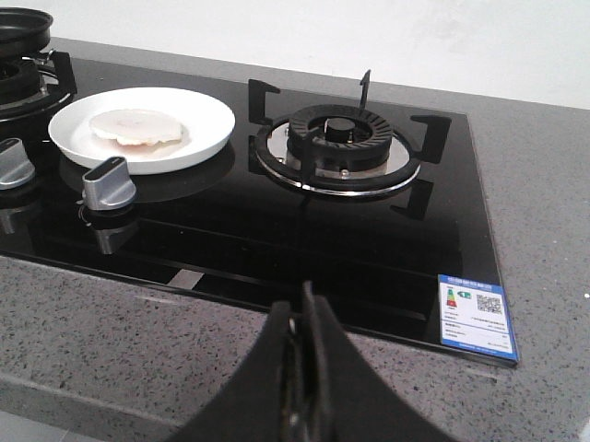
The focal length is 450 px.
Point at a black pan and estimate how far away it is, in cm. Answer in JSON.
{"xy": [25, 39], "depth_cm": 50.6}
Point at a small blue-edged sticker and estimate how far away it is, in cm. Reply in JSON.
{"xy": [476, 324], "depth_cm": 30.3}
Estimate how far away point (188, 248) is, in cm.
35.0
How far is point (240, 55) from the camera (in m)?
0.747
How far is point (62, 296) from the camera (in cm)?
30.7
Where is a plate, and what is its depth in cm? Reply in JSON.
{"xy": [207, 120], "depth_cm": 51.5}
